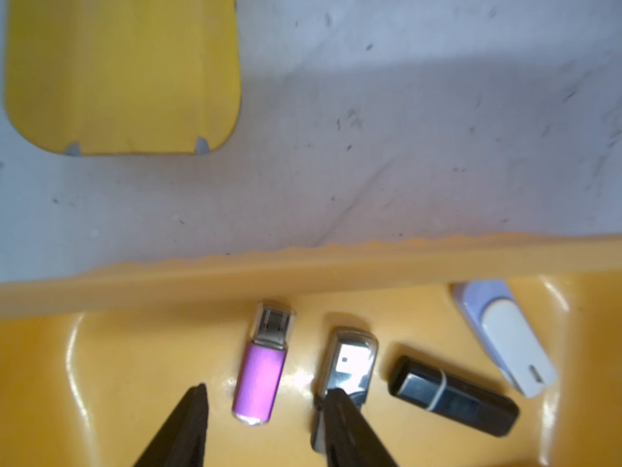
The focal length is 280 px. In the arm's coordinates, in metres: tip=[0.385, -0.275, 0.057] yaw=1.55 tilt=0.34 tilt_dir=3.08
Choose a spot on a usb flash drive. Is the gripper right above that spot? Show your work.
Usb flash drive: at (266, 351)
Going straight down, the gripper lands at: (269, 369)
Gap right in the image ~ -0.001 m
Gap up in the image ~ 0.008 m
Image right, in the arm's axes = (cos(yaw), sin(yaw)) = (cos(1.55), sin(1.55)) = (0.021, 1.000)
Image up, in the arm's axes = (-sin(yaw), cos(yaw)) = (-1.000, 0.021)
Move = gap right * image right + gap up * image up = -0.001 * (0.021, 1.000) + 0.008 * (-1.000, 0.021) = (-0.008, -0.001) m
Target = tip + move = (0.385, -0.275) + (-0.008, -0.001) = (0.377, -0.276) m
Distance to move = sqrt((-0.008)**2 + (-0.001)**2) = 0.008 m
Lined up (within 0.02 m)? 0.008 < 0.02, so yes
